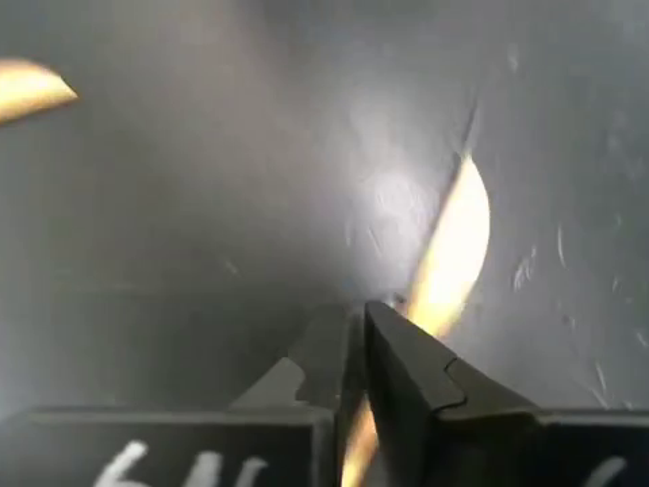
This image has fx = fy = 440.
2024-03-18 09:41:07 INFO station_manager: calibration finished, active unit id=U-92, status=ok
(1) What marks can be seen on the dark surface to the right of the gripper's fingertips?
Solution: There are small, pale scratches or scuffs scattered on it.
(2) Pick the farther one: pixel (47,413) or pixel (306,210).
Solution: pixel (306,210)
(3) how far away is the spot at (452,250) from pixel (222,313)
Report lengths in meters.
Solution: 0.069 m
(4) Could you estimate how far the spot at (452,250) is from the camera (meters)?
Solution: 0.130 m
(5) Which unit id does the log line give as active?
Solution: The log line gives the active unit id as U-92.
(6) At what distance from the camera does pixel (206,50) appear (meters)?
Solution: 0.135 m
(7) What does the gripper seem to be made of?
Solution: Black plastic or metal
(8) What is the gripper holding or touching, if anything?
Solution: A slim, pale yellow pointed object
